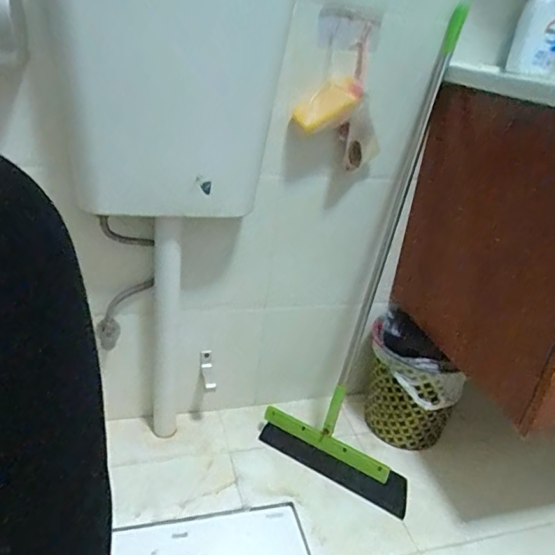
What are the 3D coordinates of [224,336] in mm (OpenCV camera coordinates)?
(-120, 132, 1147)

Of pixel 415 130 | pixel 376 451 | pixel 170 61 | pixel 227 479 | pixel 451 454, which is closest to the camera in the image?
pixel 170 61

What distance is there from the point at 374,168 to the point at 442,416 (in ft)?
1.762

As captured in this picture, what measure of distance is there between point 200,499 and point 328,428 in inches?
11.93

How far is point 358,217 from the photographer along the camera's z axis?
107.2 cm

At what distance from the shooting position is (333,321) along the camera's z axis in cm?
120.9

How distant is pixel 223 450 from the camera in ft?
3.627

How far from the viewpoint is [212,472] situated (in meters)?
1.045

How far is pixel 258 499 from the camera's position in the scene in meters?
1.010

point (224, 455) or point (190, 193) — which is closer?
point (190, 193)

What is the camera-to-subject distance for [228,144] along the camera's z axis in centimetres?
84.6

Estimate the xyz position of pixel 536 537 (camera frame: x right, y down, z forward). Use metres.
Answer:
(0.494, 0.497, 0.976)

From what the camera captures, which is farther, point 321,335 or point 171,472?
point 321,335

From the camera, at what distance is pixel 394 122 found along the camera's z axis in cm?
97.0

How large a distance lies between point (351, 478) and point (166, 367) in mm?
451

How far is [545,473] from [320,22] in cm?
119.6

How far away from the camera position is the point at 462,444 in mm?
1329

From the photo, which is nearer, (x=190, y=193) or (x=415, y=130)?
(x=190, y=193)

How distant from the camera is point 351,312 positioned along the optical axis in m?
1.182

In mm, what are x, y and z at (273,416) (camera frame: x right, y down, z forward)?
(-8, 303, 1115)

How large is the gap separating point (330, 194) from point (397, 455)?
0.602 m

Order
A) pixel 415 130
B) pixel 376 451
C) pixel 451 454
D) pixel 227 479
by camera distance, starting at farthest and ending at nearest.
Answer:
pixel 451 454 > pixel 376 451 > pixel 227 479 > pixel 415 130

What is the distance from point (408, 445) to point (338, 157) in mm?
663
